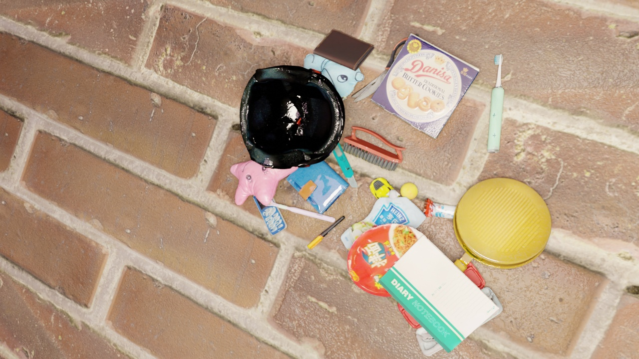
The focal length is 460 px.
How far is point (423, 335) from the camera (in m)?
0.988
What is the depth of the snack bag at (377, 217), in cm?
108.3
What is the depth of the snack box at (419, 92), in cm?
106.4
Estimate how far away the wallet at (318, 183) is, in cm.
115.6
